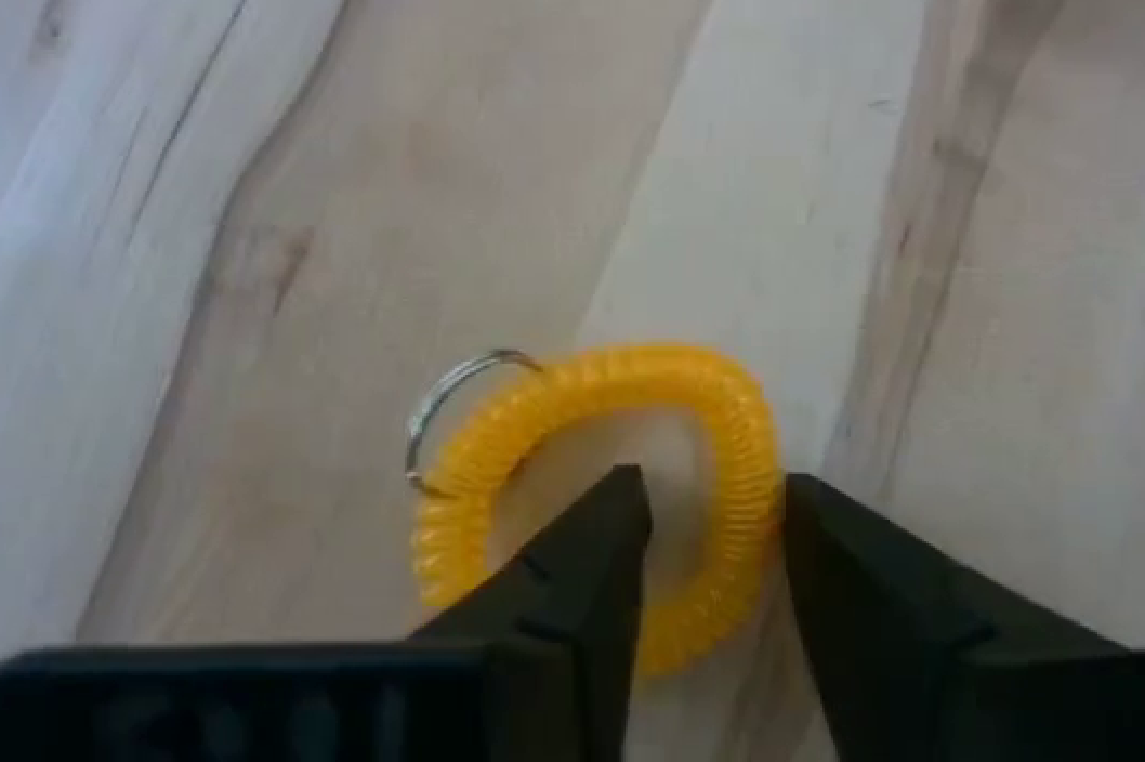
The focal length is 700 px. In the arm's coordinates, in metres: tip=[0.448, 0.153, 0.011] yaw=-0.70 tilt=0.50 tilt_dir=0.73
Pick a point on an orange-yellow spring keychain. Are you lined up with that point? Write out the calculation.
Orange-yellow spring keychain: at (591, 384)
Where the gripper would land: (717, 501)
Offset right in the image: about -0.020 m
Offset up in the image: about 0.016 m
Image right, in the arm's axes = (cos(yaw), sin(yaw)) = (cos(-0.70), sin(-0.70)) = (0.765, -0.644)
Image up, in the arm's axes = (-sin(yaw), cos(yaw)) = (0.644, 0.765)
Move = offset right * image right + offset up * image up = -0.020 * (0.765, -0.644) + 0.016 * (0.644, 0.765) = (-0.005, 0.025) m
Target = tip + move = (0.448, 0.153) + (-0.005, 0.025) = (0.443, 0.178) m
Length of the move = sqrt((-0.005)^2 + 0.025^2) = 0.025 m
Lined up (within 0.02 m)? 0.025 >= 0.02, so no
